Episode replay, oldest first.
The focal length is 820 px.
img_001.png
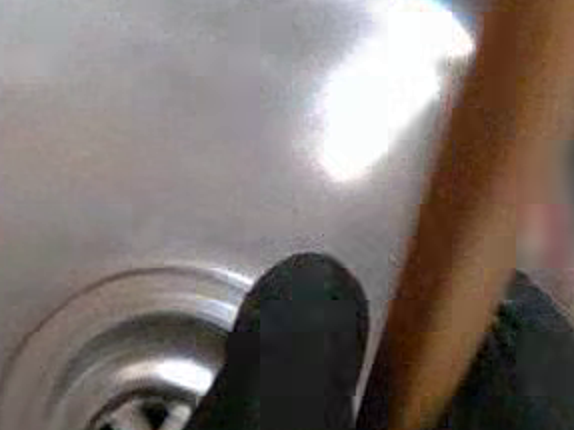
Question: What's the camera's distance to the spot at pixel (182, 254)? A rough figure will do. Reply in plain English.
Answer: Estimated at 260 mm.

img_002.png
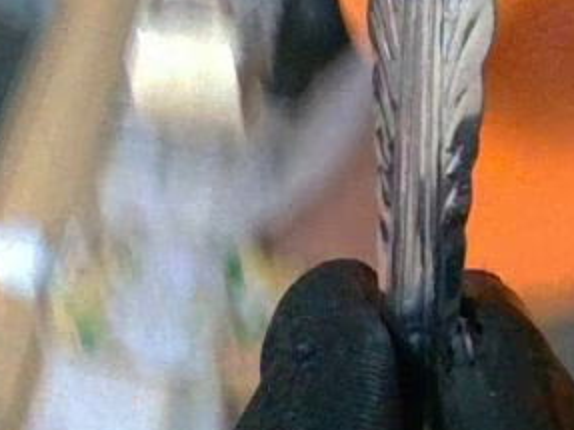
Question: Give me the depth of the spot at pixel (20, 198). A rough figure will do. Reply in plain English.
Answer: It's 537 mm away.

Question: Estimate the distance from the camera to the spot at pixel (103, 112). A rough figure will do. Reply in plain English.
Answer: I'd say 585 mm.

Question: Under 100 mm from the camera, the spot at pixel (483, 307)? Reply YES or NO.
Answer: YES.

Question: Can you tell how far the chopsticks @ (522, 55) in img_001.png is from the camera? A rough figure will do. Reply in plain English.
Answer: 62 mm.

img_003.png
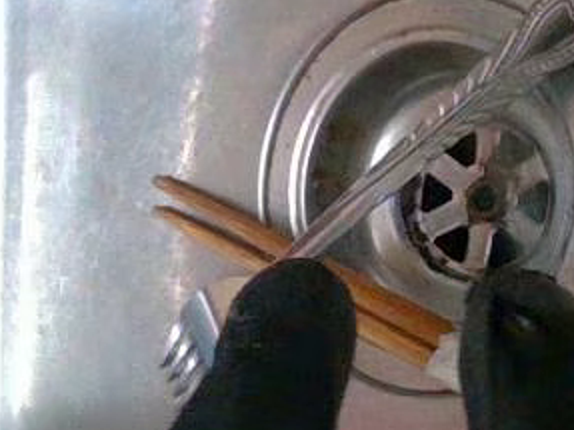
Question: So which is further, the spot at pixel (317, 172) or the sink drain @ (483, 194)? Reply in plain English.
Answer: The more distant is the spot at pixel (317, 172).

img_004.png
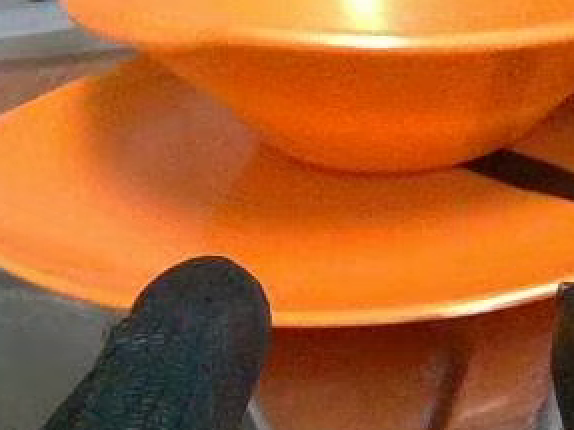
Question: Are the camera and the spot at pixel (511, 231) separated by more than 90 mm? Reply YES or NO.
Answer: YES.

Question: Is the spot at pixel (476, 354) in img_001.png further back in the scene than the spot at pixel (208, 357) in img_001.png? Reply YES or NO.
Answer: NO.

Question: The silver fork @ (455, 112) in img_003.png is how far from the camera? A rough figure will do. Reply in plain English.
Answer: 202 mm.

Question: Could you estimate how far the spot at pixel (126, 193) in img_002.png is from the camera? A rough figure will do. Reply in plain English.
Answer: Maybe 548 mm.

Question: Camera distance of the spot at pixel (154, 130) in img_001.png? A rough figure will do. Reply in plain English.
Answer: The depth is 269 mm.

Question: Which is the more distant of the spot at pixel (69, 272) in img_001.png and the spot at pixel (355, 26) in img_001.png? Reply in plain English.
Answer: Farther: the spot at pixel (355, 26) in img_001.png

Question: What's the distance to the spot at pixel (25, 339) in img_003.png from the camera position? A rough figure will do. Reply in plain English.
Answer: The depth is 285 mm.

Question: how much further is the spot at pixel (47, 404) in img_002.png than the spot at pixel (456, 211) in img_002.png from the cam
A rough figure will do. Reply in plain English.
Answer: Roughly 391 mm.

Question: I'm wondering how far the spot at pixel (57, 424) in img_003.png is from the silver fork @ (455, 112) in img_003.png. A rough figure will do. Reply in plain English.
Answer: roughly 171 mm

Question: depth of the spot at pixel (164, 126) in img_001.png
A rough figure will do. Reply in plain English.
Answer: 271 mm from the camera.

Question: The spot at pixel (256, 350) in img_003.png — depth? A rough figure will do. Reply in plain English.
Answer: 77 mm or so.

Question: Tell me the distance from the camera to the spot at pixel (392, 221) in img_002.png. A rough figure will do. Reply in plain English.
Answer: The spot at pixel (392, 221) in img_002.png sits about 85 mm away.

